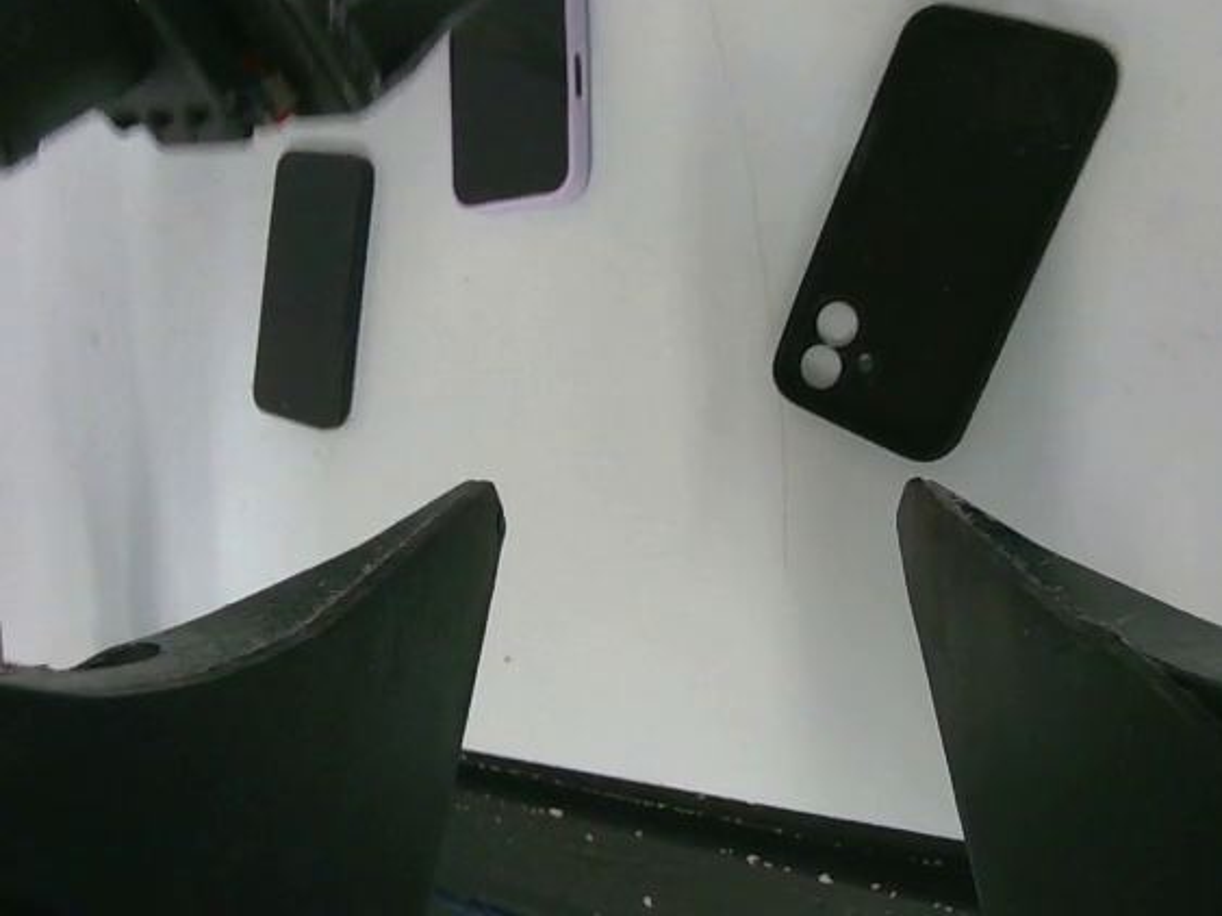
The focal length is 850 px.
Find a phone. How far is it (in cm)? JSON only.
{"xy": [517, 40], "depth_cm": 38.3}
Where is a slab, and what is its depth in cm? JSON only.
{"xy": [315, 289], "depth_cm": 45.7}
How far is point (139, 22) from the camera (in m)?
0.205
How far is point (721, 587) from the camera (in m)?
0.355
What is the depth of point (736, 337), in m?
0.348
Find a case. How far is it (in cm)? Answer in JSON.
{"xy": [949, 233], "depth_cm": 29.8}
